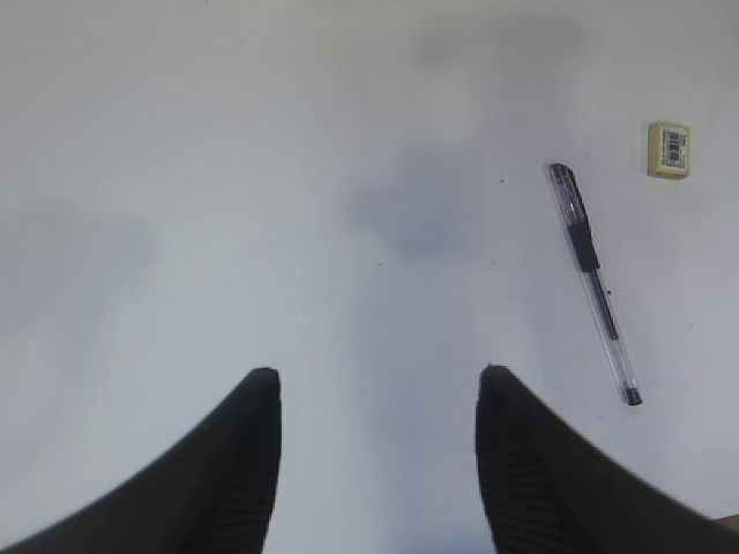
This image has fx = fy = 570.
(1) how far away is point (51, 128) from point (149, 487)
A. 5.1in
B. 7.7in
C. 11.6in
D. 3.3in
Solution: C
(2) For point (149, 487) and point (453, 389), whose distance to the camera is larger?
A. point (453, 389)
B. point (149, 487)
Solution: A
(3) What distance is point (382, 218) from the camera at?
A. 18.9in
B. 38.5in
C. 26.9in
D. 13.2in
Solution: D
